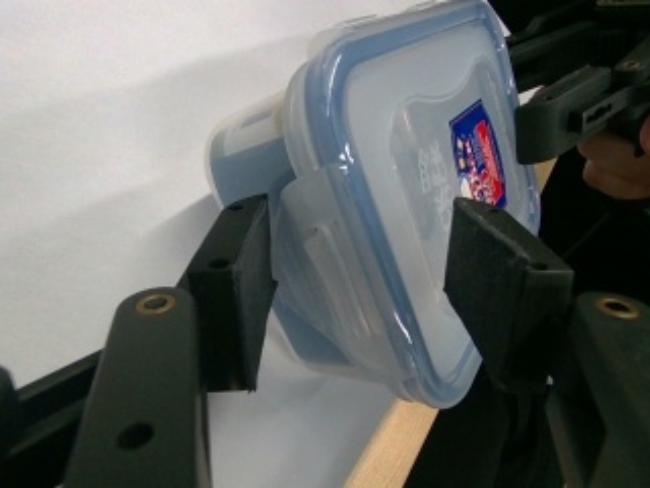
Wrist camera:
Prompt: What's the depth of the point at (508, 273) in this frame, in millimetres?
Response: I'd estimate 79 mm.

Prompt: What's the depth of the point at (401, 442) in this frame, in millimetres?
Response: I'd estimate 161 mm.

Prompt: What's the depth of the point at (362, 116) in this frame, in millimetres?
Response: I'd estimate 100 mm.

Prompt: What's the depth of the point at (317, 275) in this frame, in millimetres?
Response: I'd estimate 109 mm.

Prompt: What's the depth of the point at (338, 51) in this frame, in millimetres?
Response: I'd estimate 94 mm.

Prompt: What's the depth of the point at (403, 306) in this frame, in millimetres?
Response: I'd estimate 102 mm.

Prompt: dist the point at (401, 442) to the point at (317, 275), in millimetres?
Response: The distance is about 89 mm.

